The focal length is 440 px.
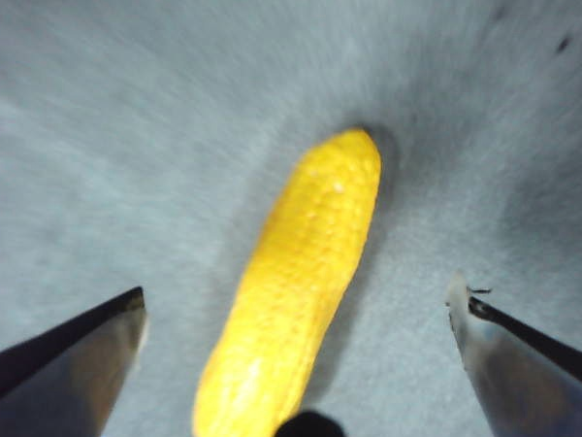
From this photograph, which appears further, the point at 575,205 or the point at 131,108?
the point at 131,108

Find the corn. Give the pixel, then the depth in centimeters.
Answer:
(295,285), 15.5 centimeters

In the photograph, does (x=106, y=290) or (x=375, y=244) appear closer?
(x=375, y=244)

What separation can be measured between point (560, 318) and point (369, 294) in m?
0.07

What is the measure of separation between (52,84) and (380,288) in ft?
0.57

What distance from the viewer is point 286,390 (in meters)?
0.15

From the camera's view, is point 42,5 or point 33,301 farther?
point 33,301

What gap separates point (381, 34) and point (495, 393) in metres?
0.13

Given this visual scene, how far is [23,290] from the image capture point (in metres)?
0.22

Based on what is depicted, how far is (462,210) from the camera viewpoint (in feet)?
0.56

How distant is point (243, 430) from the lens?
15.2 cm

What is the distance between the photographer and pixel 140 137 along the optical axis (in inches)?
7.75

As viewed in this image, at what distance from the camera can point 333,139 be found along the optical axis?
0.551ft

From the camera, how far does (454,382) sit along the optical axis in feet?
0.59

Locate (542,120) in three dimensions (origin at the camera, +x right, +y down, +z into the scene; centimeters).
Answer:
(9.3, -3.6, 16.0)

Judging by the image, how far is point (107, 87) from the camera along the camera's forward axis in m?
0.20

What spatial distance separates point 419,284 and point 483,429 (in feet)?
0.22

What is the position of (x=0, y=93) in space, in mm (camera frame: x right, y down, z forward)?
(-137, -59, 210)
